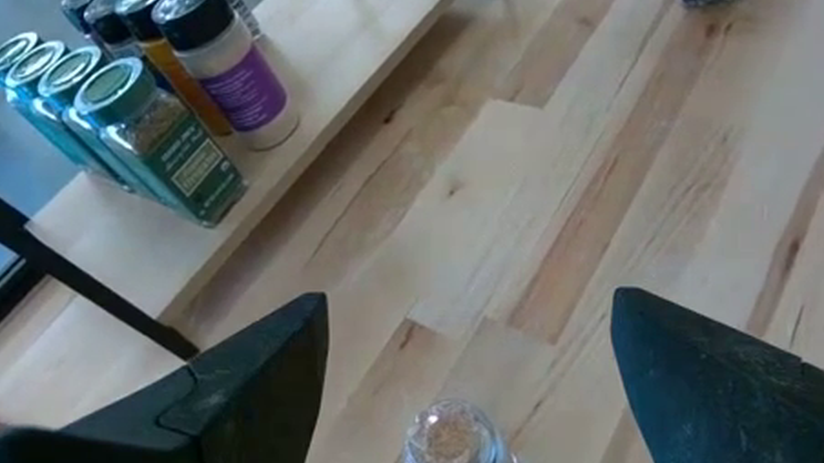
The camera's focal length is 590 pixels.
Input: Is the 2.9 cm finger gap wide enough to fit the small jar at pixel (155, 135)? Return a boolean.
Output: False
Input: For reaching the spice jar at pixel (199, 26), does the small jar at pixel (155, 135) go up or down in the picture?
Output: Up.
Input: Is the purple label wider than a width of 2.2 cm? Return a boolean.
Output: True
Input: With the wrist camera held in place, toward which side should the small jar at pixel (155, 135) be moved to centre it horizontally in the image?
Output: Right.
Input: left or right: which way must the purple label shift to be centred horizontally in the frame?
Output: Right.
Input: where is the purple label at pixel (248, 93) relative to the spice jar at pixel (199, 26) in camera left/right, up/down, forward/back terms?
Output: Right: 1.9 cm, down: 3.3 cm and forward: 3.7 cm.
